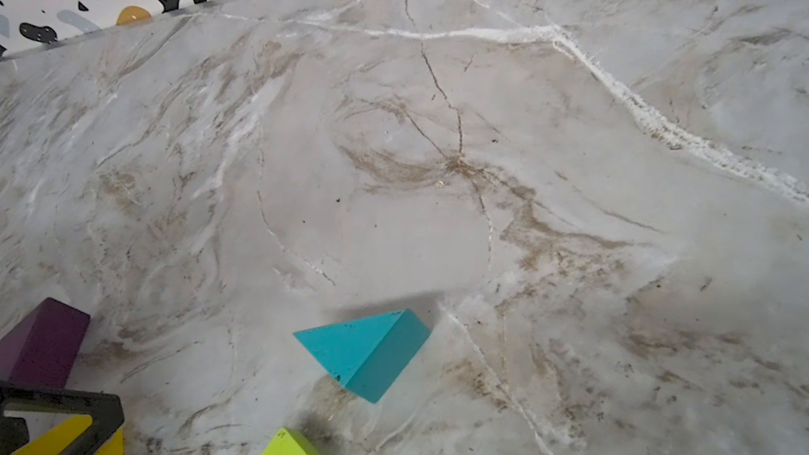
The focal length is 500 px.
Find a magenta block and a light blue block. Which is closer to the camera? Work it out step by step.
Magenta block: pixel (36, 353), depth ≈ 28.9 cm
Light blue block: pixel (366, 350), depth ≈ 21.1 cm
Depths: 21.1 < 28.9
Answer: light blue block
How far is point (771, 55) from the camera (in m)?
0.24
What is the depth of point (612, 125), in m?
0.26
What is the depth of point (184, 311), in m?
0.30
